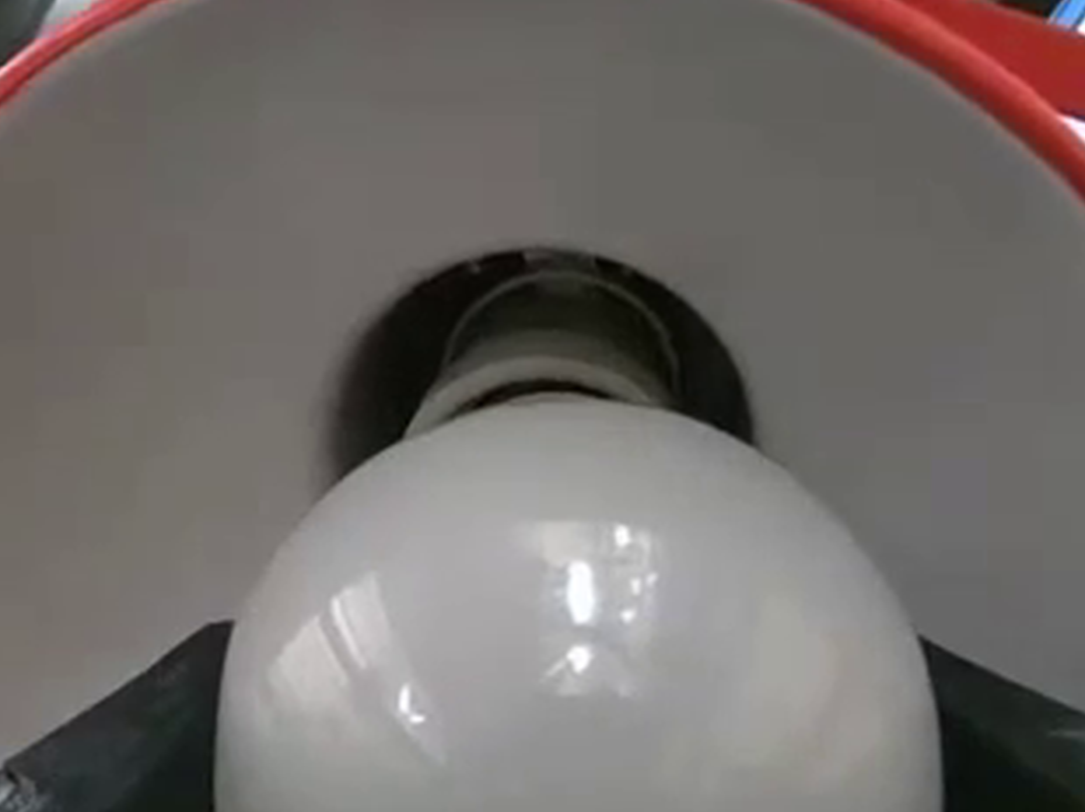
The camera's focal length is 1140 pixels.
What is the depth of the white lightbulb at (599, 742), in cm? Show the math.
Physical size ≈ 5.1 cm
Opposite edges: (218, 742), (939, 742)
Size in the image = 939 - 218 = 721 px
Distance = focal length · physical size / size in the image = 1140 · 5.1 / 721 = 8.1 cm
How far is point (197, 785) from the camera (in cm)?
8.3
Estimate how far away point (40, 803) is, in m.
0.069
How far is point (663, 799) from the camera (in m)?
0.073
